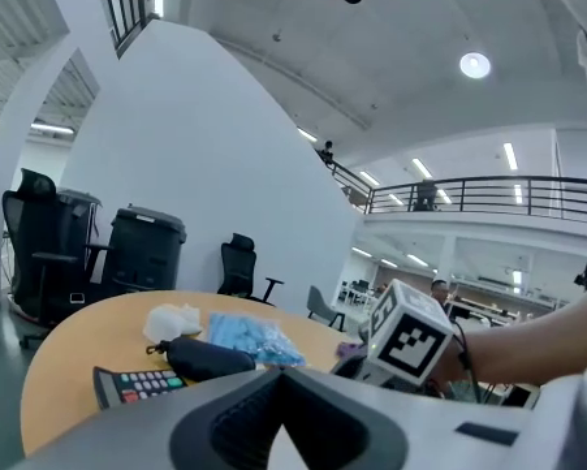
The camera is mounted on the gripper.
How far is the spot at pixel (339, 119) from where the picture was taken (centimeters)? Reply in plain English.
The estimated depth of the spot at pixel (339, 119) from the camera is 468.6 centimeters.

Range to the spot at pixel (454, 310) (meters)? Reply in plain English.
The spot at pixel (454, 310) is at a depth of 3.075 meters.

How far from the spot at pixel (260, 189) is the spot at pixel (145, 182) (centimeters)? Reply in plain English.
A string stretched from the spot at pixel (145, 182) to the spot at pixel (260, 189) would measure 128.0 centimeters.

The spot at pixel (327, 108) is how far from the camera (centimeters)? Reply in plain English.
Seen from the camera, the spot at pixel (327, 108) lies at a depth of 456.3 centimeters.

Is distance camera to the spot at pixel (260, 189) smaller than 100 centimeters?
No.

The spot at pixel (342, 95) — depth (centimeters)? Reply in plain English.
The spot at pixel (342, 95) is at a depth of 429.1 centimeters.

